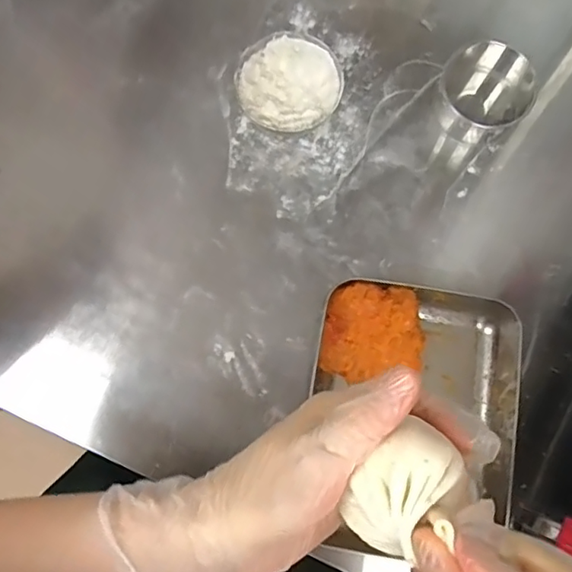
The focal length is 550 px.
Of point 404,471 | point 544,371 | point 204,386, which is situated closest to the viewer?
point 404,471

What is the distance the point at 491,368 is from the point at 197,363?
0.303 meters

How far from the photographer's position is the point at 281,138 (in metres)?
0.611

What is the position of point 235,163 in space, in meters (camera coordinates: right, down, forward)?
(-0.056, -0.136, 0.605)

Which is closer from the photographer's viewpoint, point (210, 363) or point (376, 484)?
point (376, 484)

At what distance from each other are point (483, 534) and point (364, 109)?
501 millimetres

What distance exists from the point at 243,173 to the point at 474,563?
0.472 m

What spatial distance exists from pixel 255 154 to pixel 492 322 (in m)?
0.309

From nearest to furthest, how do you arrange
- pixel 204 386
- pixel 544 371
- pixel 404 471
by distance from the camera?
pixel 404 471, pixel 204 386, pixel 544 371

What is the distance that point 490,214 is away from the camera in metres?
0.938

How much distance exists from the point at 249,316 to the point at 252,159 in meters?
0.175

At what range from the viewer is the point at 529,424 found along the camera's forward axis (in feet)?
2.700

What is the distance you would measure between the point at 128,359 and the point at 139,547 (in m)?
0.338

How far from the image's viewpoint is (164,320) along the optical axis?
1.893ft

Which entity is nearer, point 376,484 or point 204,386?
point 376,484

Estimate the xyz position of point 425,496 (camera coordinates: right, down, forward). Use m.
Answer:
(0.058, 0.087, 0.227)

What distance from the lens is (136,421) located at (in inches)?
21.59

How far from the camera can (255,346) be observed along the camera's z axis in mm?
575

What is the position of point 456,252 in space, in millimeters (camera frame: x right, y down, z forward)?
(302, -60, 969)

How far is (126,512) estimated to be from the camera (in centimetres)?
24.7

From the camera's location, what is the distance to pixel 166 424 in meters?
0.550

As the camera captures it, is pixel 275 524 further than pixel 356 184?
No

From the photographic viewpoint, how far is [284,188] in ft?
1.972
